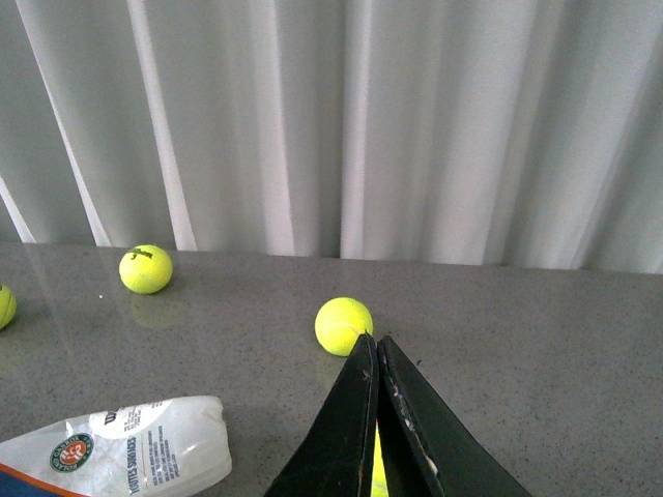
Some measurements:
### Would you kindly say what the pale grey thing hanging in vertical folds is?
It is a curtain hanging behind the table.

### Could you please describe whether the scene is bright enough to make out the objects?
Yes, the scene is lit well enough to see the objects clearly.

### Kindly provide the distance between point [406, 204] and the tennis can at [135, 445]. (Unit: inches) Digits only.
19.4

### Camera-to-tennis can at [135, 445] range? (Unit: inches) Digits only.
12.4

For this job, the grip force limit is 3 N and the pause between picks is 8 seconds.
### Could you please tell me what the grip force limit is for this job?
3 N

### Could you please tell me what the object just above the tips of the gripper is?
A yellow tennis ball

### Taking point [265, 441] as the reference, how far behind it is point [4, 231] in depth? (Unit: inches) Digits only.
13.9

